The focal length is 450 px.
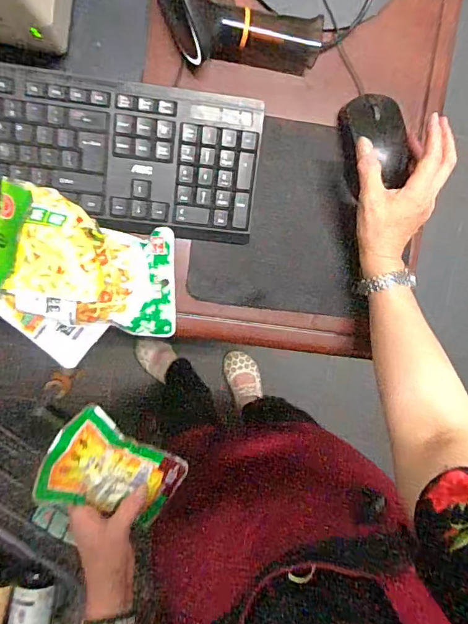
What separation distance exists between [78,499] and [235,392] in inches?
29.72

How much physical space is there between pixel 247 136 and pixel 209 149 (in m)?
0.038

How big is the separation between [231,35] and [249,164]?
11.4 centimetres

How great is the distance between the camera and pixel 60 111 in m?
0.415

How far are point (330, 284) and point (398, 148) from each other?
0.497 ft

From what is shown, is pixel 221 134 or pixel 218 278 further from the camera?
pixel 218 278

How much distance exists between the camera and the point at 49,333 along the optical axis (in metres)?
0.462

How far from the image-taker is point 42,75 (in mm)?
411

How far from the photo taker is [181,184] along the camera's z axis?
0.441 m

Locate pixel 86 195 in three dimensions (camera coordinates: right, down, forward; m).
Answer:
(-0.142, -0.112, 0.436)

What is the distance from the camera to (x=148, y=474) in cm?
48.8

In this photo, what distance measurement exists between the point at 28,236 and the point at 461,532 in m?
0.411

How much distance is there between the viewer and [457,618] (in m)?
0.338

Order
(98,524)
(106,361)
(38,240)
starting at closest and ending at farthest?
(38,240), (98,524), (106,361)

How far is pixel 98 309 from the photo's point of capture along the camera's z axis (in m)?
0.444

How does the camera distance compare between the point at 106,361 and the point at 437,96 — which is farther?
the point at 106,361

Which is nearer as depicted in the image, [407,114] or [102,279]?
[102,279]

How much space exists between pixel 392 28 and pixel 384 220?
21.7 cm

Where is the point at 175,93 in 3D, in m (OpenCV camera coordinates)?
(-0.055, -0.205, 0.425)

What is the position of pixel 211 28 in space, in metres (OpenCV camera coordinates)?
(-0.020, -0.252, 0.403)

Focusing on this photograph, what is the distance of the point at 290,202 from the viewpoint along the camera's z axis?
49.2cm

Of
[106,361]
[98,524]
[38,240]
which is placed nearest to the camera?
[38,240]

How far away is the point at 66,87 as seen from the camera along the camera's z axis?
41.3 centimetres
